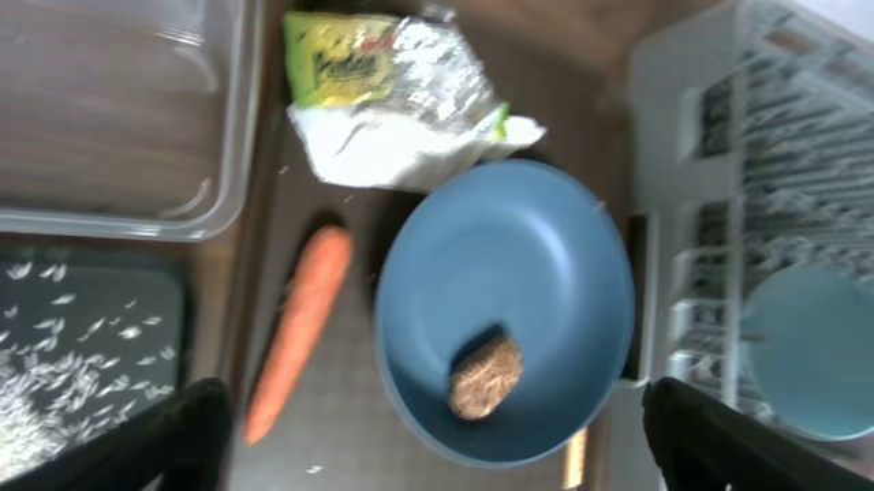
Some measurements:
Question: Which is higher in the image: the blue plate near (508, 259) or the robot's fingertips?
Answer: The blue plate near (508, 259).

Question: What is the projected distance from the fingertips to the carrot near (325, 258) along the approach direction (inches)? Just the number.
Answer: 6.3

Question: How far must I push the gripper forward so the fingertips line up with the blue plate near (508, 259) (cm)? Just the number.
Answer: 23.3

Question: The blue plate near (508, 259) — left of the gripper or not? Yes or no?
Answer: No.

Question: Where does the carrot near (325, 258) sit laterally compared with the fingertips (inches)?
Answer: left: 2.7

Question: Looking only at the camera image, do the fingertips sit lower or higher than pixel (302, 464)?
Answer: Higher.

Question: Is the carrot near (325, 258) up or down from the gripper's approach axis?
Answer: down

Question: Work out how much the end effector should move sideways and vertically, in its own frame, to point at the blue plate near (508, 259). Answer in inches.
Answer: right: 2.1, down: 3.5

